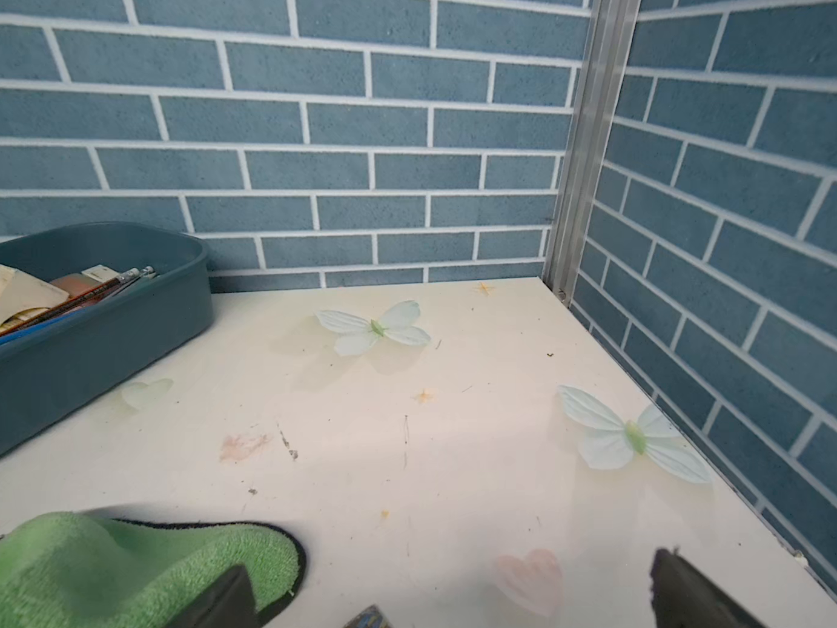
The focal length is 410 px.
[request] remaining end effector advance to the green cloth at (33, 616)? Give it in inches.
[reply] around 1.3 in
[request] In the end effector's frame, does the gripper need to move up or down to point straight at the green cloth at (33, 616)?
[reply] down
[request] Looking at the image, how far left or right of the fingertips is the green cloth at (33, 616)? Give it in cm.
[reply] left by 15.9 cm
